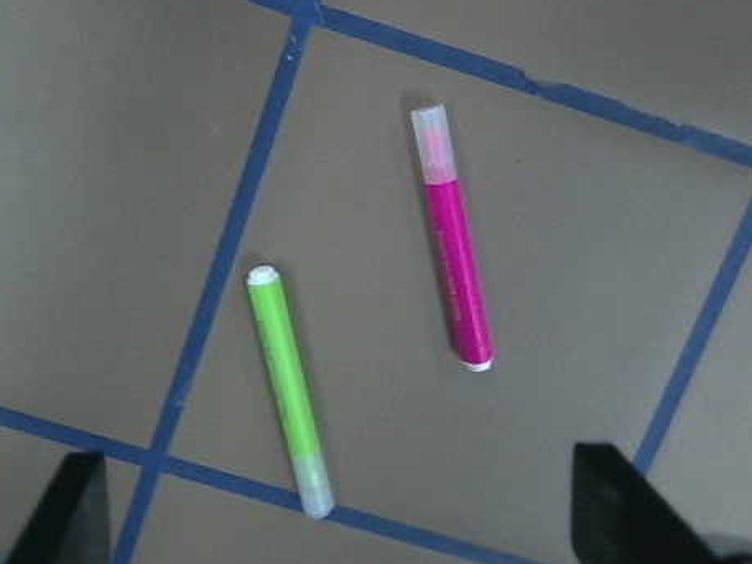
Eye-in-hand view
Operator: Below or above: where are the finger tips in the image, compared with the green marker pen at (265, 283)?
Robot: Below
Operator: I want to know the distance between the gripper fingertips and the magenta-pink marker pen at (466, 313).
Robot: 21.7 cm
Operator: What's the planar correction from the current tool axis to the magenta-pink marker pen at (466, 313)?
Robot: Right by 7.7 cm; down by 2.3 cm
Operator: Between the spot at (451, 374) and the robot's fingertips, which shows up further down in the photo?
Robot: The robot's fingertips
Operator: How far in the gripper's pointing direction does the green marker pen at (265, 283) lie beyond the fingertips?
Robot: 20.0 cm
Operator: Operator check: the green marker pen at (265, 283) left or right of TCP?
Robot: Left
